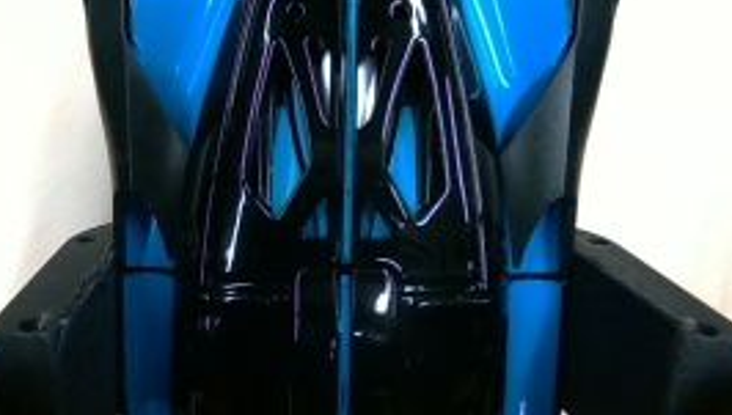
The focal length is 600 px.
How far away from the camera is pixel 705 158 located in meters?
0.162

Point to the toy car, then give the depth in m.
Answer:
[345, 221], 0.072 m

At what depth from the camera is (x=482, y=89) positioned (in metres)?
0.073

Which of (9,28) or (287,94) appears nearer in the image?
(287,94)

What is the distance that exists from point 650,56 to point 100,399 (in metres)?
0.152

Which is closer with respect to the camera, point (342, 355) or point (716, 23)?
point (342, 355)

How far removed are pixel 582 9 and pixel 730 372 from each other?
0.141 ft

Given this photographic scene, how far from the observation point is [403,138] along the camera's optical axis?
0.238ft

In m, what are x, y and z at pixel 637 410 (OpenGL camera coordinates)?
(0.031, -0.024, -0.073)

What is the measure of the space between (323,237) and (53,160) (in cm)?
11.6

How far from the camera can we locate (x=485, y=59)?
7.3 cm

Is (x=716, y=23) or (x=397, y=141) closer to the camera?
(x=397, y=141)

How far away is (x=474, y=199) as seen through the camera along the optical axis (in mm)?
74

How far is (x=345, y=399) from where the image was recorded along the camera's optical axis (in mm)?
72

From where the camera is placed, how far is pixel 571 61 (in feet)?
0.243

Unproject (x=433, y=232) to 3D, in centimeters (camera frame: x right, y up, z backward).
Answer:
(0.8, -0.3, -7.4)

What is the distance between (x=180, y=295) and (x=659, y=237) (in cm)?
13.1

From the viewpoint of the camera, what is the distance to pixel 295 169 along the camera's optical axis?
2.81 inches
